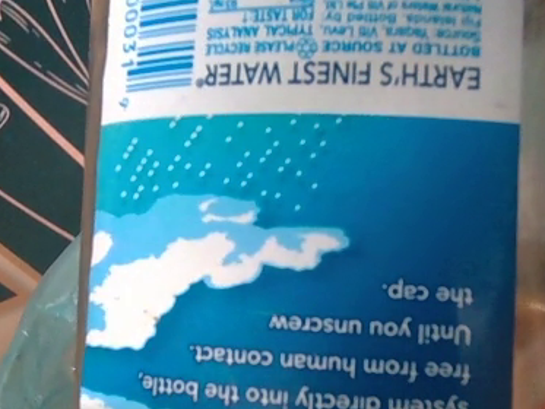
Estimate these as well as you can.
At what distance from the camera does point (427, 206) appear?
approximately 0.05 m
what is distance of point (10, 171) to the camera
approximately 0.50 m
Point (31, 51) is how far from the camera?
approximately 0.43 m
Can you tell how far point (105, 355) is from the camera?
approximately 0.05 m
How much distance separates the camera from point (29, 224)?
approximately 0.54 m
Estimate how far from the lens point (187, 145) is.
approximately 0.05 m
Give me the range from the camera to point (395, 241).
approximately 0.05 m
